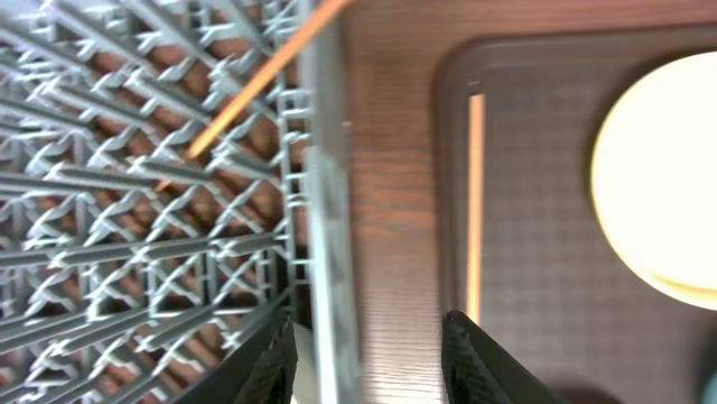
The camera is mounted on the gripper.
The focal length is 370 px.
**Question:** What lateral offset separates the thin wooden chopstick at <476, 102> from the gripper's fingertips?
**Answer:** right by 9.2 cm

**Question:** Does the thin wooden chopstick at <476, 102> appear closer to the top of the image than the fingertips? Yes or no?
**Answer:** yes

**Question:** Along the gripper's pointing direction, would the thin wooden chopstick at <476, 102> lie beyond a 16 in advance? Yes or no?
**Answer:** no

